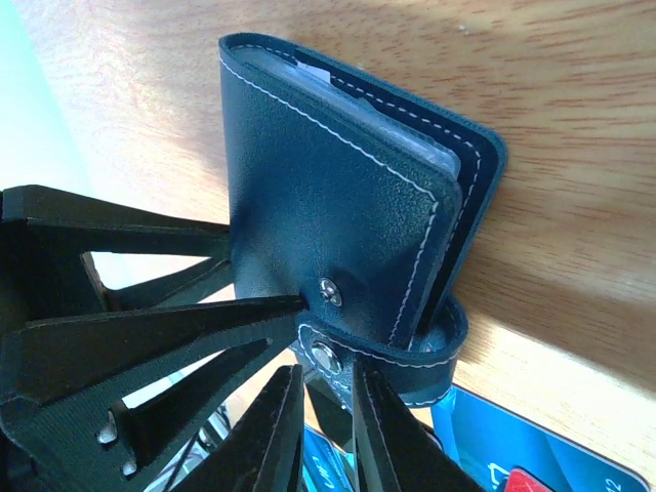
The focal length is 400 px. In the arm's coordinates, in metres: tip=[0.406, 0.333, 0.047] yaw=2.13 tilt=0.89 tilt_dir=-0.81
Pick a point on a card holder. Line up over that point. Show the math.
Card holder: at (335, 202)
Where the gripper would land: (341, 375)
Error right in the picture ≈ -0.011 m
Error up in the picture ≈ 0.041 m
Picture right, in the arm's axes = (cos(yaw), sin(yaw)) = (cos(2.13), sin(2.13)) = (-0.531, 0.848)
Picture up, in the arm's axes = (-sin(yaw), cos(yaw)) = (-0.848, -0.531)
Move = error right × picture right + error up × picture up = -0.011 × (-0.531, 0.848) + 0.041 × (-0.848, -0.531) = (-0.029, -0.031) m
Target = tip + move = (0.406, 0.333) + (-0.029, -0.031) = (0.377, 0.302) m
Length of the move = √((-0.029)² + (-0.031)²) = 0.042 m
Lined up to begin with (within 0.02 m)? 0.042 ≥ 0.02, so no
